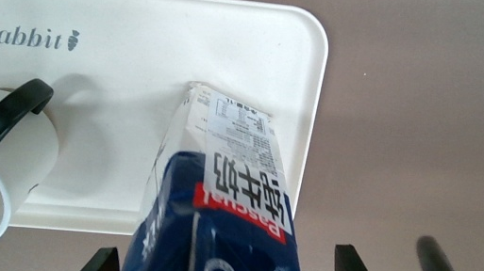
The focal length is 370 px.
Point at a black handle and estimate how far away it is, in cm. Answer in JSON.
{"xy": [32, 96], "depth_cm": 24.1}
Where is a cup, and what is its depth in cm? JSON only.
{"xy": [0, 157], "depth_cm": 22.5}
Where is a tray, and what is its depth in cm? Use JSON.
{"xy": [120, 52], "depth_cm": 28.0}
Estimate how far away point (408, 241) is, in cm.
37.4
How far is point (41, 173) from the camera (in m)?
0.28
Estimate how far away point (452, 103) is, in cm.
31.3
